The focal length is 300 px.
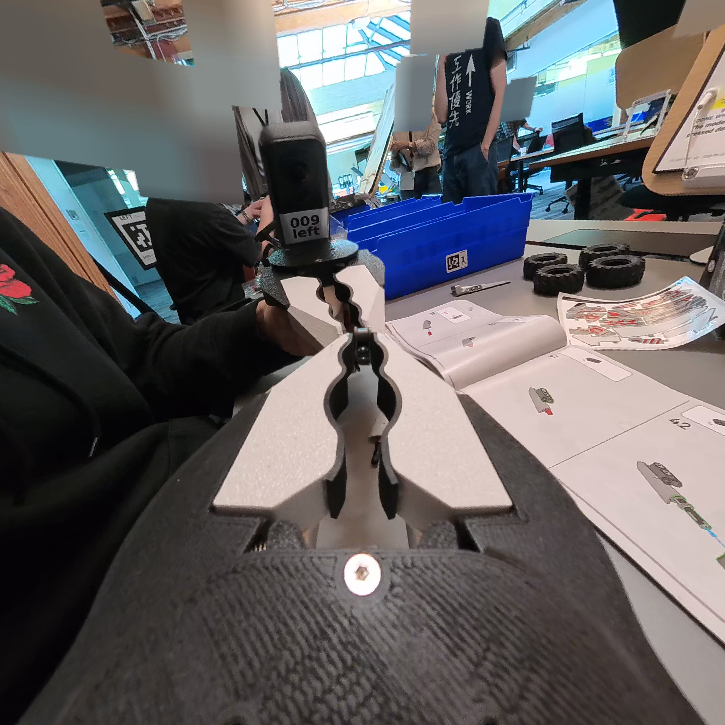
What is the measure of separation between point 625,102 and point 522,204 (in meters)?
1.75

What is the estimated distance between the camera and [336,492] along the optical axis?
0.07m

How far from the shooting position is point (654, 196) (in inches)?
65.78

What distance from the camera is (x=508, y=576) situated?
0.05 m

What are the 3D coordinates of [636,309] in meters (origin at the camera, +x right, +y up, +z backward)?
(0.283, 0.055, -0.315)

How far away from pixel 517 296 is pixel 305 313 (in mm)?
339

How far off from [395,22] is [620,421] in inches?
275.07

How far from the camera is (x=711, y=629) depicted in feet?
0.37

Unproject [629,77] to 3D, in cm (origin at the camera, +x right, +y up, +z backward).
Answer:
(125.6, 133.8, -143.1)

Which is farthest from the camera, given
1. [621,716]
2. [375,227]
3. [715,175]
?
[375,227]

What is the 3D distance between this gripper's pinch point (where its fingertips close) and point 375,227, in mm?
565

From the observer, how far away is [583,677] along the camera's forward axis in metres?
0.04

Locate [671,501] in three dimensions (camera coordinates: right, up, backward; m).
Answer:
(0.157, -0.071, -0.155)

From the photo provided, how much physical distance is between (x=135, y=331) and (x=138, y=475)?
18.5cm

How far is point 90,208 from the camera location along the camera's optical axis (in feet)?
12.95

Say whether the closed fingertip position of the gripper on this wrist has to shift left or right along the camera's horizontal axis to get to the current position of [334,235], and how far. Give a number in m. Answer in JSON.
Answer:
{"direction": "left", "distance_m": 0.084}

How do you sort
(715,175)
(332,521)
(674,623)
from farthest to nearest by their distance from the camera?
(715,175), (332,521), (674,623)

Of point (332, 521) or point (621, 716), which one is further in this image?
point (332, 521)

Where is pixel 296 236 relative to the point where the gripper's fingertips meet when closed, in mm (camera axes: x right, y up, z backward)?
(-56, 92, -104)

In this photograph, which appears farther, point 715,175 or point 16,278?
point 715,175

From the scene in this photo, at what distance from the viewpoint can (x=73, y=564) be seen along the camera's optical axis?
174 millimetres

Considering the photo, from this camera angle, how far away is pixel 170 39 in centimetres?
361.3

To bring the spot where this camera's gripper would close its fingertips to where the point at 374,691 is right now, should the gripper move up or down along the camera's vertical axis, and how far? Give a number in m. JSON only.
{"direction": "down", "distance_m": 0.056}

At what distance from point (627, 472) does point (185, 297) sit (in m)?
1.49

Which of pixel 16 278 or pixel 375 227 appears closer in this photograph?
pixel 16 278

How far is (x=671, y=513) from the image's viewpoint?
0.493 ft

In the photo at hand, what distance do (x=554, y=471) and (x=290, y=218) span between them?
257mm
